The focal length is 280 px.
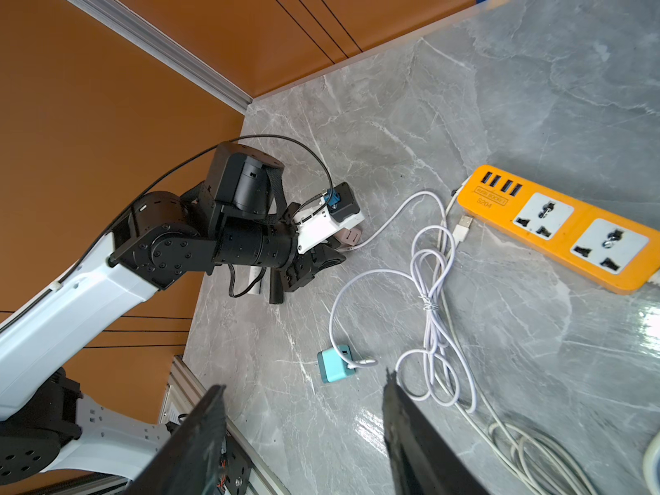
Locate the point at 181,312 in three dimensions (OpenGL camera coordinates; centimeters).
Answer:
(-42.9, -17.5, -76.4)

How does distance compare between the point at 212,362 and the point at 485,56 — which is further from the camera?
the point at 212,362

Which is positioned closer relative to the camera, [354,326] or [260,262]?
[260,262]

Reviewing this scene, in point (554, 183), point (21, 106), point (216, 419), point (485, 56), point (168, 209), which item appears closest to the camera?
point (216, 419)

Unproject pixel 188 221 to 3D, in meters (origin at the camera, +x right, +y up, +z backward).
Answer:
(-0.139, 0.024, -0.259)

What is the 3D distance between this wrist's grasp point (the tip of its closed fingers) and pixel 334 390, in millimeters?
361

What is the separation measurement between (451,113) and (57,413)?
593 mm

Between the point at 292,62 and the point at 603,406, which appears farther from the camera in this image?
the point at 292,62

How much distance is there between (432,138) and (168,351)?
811 millimetres

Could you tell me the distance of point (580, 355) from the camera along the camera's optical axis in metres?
0.275

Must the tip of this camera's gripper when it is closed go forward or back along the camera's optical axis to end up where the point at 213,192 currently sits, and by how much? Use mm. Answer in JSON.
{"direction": "forward", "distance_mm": 174}

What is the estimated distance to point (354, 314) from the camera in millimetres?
425

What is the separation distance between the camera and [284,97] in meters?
0.663

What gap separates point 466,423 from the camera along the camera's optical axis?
0.317 meters

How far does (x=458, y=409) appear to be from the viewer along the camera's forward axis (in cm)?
32.2

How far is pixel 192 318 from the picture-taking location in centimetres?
79.0

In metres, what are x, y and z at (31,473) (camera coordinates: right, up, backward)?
(-0.311, -0.220, -0.265)

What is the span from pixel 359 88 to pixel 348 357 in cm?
43.3

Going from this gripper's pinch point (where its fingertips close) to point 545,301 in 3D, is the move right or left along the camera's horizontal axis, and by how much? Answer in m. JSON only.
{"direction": "right", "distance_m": 0.219}

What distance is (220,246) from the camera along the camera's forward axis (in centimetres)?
28.7

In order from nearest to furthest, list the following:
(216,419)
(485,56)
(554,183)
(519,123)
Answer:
(216,419) → (554,183) → (519,123) → (485,56)

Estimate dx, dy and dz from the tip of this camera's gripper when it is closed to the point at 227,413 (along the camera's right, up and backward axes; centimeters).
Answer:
(-2.4, 0.0, 1.0)

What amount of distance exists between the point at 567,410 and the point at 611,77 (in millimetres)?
302

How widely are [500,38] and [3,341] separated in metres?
0.618

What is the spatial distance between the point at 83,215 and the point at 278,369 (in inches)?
21.26

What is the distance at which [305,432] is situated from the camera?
440 millimetres

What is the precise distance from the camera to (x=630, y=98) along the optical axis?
0.287 metres
